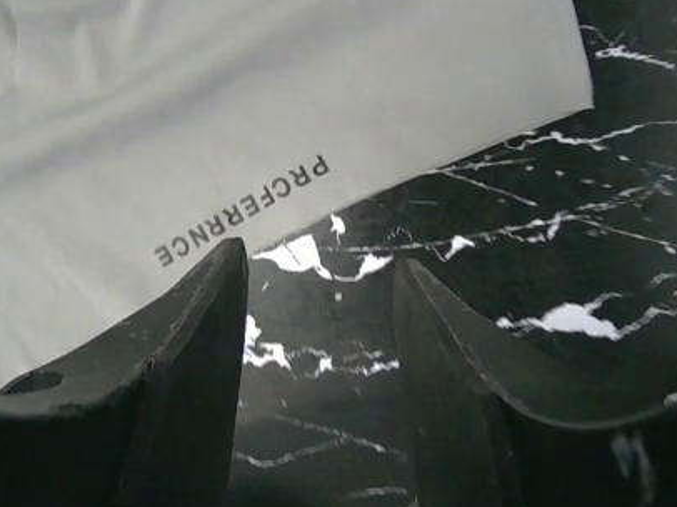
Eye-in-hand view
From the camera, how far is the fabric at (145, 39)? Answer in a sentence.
It's roughly 25 centimeters from the lens.

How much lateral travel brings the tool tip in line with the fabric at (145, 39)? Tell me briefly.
7 centimeters left.

